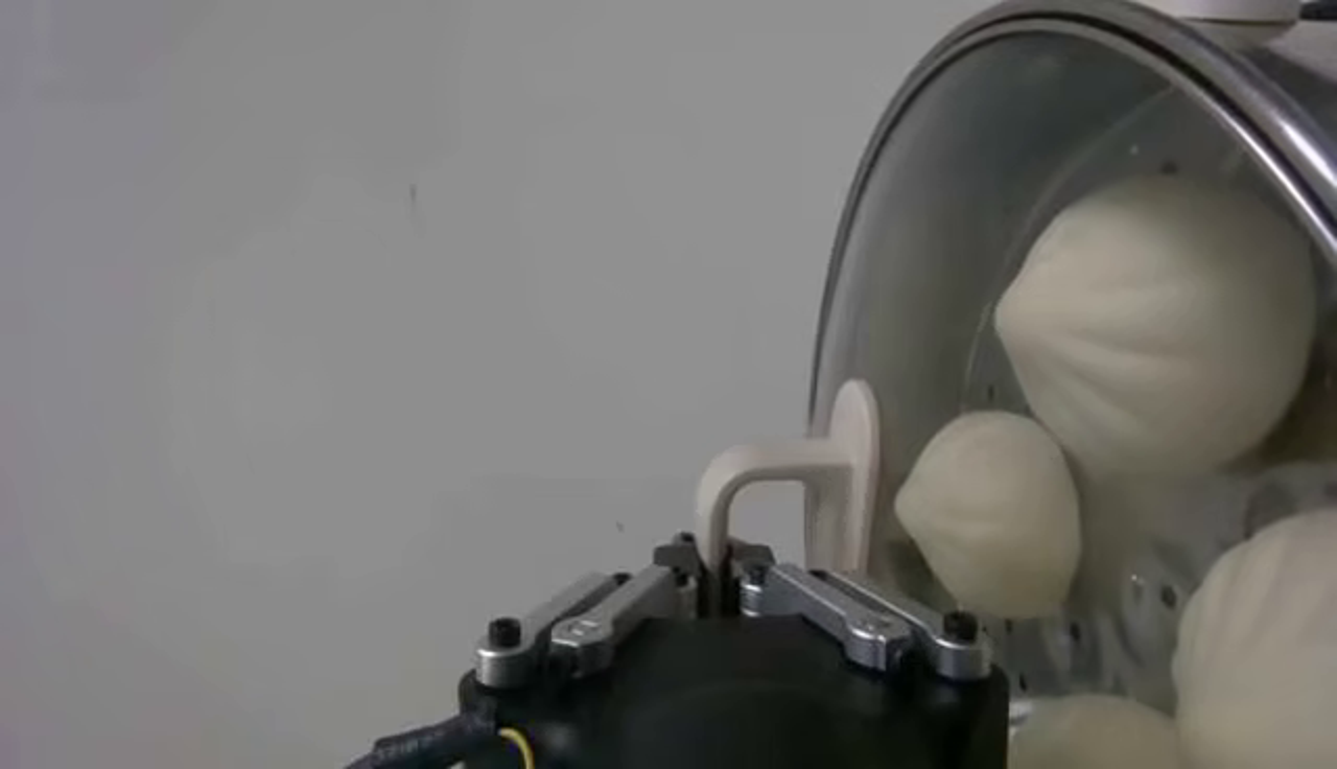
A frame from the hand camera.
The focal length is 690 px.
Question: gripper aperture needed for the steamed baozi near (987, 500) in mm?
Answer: approximately 59 millimetres

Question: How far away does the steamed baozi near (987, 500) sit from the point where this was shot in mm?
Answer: approximately 245 millimetres

